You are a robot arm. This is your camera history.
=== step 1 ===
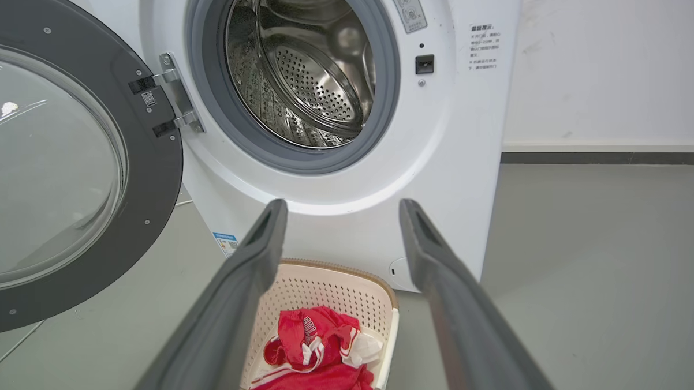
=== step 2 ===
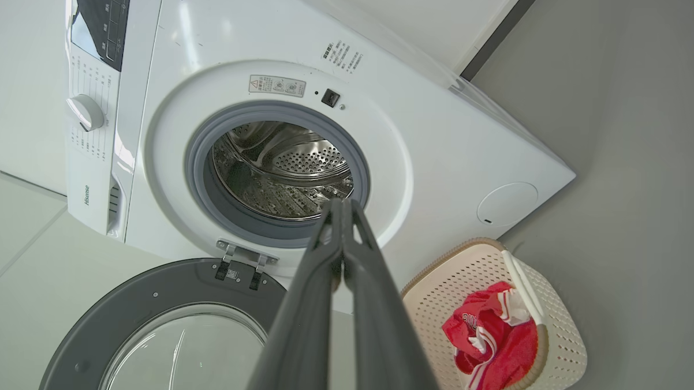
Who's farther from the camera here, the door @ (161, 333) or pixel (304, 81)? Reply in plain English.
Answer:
The door @ (161, 333) is the farther one.
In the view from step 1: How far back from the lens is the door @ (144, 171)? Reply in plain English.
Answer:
Depth: 450 millimeters.
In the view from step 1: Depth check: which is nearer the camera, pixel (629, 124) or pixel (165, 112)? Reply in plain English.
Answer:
Pixel (165, 112) is nearer the lens.
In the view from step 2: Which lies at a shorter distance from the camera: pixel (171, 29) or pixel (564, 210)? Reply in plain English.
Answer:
Pixel (171, 29) sits closer.
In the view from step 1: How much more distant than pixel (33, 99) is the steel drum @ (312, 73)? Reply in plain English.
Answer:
I'd say 465 millimeters.
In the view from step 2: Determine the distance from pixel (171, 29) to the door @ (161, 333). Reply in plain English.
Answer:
Estimated: 500 millimeters.
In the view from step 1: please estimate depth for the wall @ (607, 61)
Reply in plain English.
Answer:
769 millimeters from the camera.
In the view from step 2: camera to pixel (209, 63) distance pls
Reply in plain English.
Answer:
Roughly 379 millimeters.
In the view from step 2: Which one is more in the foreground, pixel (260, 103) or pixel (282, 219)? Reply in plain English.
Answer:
Pretty sure it's pixel (260, 103).
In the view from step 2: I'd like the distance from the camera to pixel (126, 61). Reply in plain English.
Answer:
Somewhere near 378 millimeters.
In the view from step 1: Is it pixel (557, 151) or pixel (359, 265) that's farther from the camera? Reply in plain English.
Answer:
Looks like pixel (557, 151).
